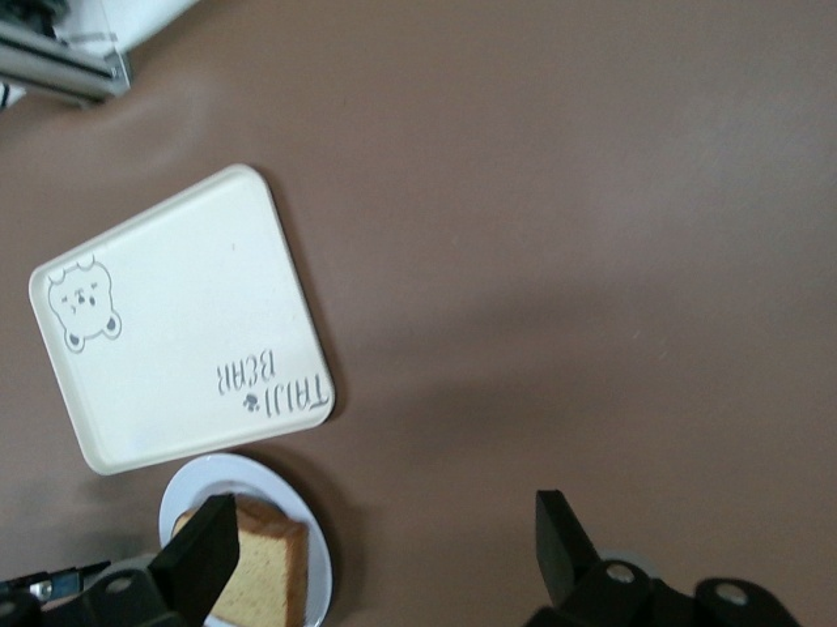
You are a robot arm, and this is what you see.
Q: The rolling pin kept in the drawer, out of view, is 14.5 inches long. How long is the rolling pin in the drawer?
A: 14.5 inches
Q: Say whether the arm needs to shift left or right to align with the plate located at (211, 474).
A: left
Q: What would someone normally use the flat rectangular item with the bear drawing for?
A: Serving or carrying food
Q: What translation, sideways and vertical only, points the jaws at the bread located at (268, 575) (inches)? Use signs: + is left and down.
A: 5.1, 8.5
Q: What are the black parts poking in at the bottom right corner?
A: They are part of the gripper, with round metal fasteners on it.
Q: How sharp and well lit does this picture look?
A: It is a bit soft and dimly lit, with gentle shadows and a faint sheen on the brown surface.
